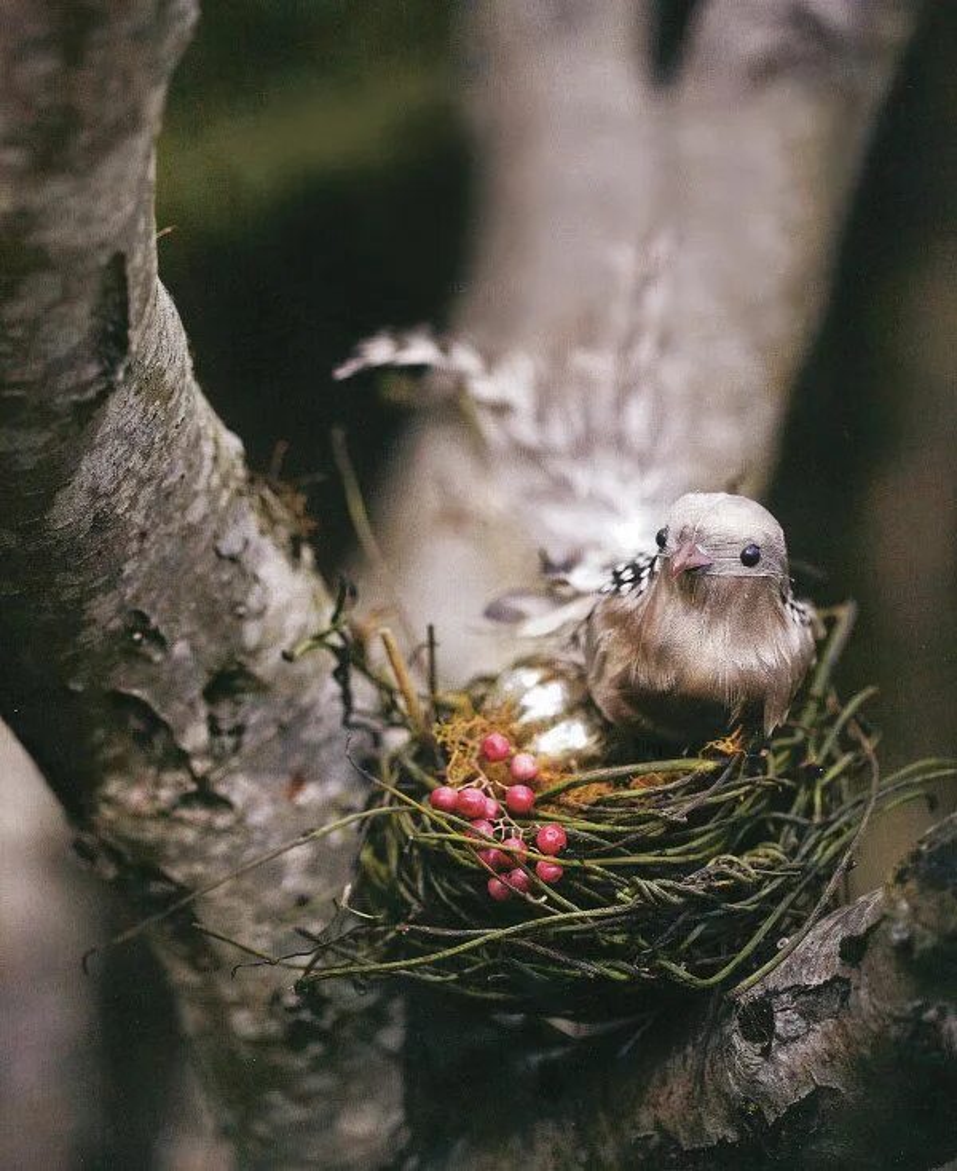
Work out how far the berry cluster is from the camera's viewpoint.
Answer: 0.304m
Estimate how far from the lens the small bird at pixel [702, 627] is.
Answer: 0.301m
Determine the distance from the berry cluster at pixel [500, 822] to the small bird at pixel [702, 627].
Answer: 0.051m
What's the distance to pixel [85, 769] from the camera position?
Answer: 0.324m
How far away does pixel [487, 737] sit from the point where this was shot?
Answer: 0.315m
Measure how far pixel [85, 769] and pixel [147, 819] are from each other.
Answer: 0.017m
From this vantage point, how far off is pixel [147, 819]?
Answer: 0.331m
Estimate depth: pixel [565, 908].
Answer: 0.301m
